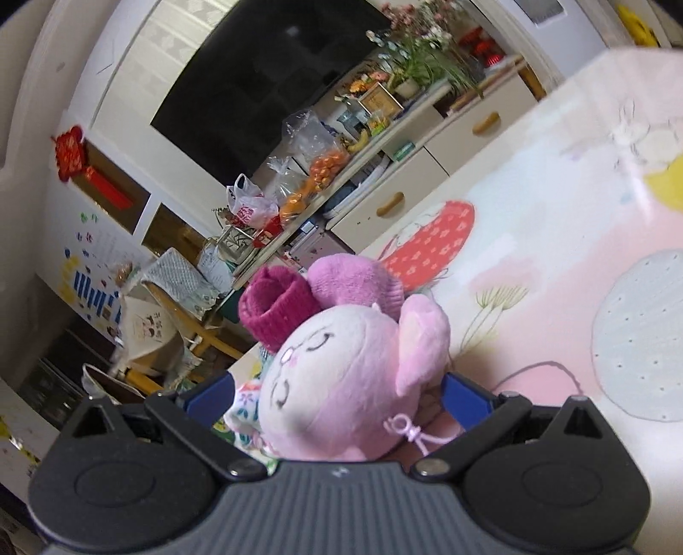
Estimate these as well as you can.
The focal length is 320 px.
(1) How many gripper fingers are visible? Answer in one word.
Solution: Two
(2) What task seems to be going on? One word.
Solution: Grasping
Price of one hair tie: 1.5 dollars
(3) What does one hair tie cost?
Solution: One hair tie costs 1.5 dollars.
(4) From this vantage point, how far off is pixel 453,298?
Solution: 0.225 meters
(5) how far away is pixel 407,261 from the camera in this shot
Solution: 0.314 meters
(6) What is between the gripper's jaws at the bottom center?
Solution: It is a pink plush toy with a sleepy face.
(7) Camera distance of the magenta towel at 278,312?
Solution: 0.189 meters
